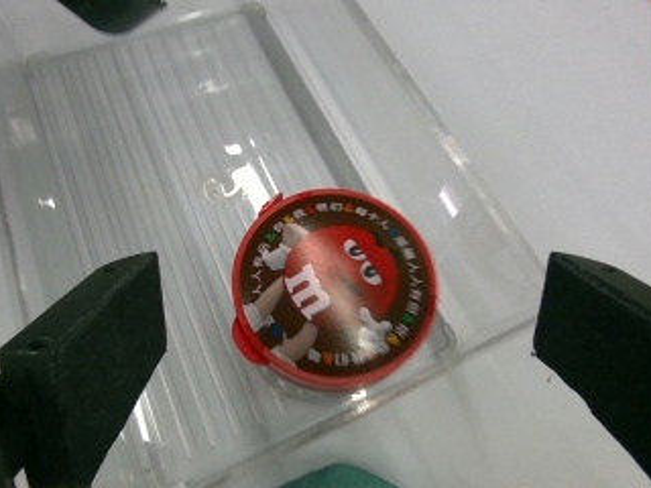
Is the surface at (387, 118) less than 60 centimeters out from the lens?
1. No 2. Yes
2
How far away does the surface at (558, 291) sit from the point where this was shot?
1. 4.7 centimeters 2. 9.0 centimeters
2
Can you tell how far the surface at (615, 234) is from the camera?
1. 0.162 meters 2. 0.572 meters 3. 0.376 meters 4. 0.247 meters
4
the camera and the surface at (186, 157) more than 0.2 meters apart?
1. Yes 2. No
1
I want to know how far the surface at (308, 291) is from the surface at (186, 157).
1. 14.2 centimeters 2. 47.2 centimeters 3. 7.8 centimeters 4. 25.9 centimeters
1
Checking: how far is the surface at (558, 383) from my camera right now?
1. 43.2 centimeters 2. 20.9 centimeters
2
